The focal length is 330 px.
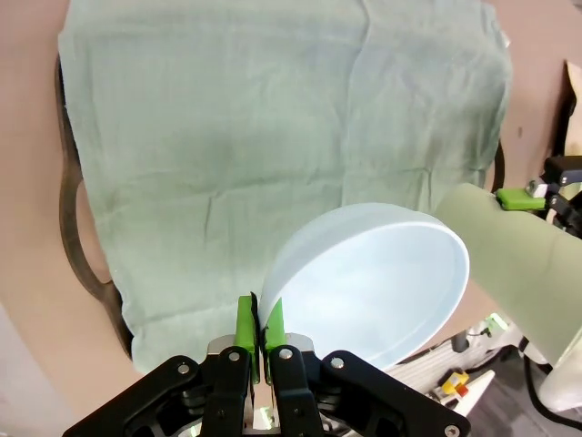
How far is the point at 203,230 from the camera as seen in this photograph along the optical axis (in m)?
0.252

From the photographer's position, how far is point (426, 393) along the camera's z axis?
3.147 feet

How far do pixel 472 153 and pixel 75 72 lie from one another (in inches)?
14.72

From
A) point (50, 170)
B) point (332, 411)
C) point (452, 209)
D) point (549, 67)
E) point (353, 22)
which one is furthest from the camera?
point (549, 67)

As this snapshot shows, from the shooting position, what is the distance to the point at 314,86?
0.769 feet

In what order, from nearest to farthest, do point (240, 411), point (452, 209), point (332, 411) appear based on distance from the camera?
point (240, 411)
point (332, 411)
point (452, 209)

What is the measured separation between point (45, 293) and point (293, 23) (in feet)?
0.964

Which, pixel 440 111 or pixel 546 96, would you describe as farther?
pixel 546 96

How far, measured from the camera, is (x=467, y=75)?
271mm

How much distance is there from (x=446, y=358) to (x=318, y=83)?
36.77 inches

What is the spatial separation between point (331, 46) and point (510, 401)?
14.037 ft

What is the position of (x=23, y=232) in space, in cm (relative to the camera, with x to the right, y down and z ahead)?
(-21.0, 0.7, 19.9)

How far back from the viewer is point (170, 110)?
206 millimetres

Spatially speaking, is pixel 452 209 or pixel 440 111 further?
pixel 440 111

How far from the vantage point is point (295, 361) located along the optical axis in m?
0.104

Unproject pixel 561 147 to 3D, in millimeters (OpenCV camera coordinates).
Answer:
(446, -124, 401)

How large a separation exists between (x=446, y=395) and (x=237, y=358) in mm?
1140

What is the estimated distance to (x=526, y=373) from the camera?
690 mm

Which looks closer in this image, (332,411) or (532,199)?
(332,411)

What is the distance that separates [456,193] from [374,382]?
21.8cm

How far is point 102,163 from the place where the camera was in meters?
0.199

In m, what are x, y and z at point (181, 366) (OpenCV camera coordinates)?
(-0.037, 0.049, 0.102)

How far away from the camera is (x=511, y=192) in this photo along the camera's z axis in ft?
0.704
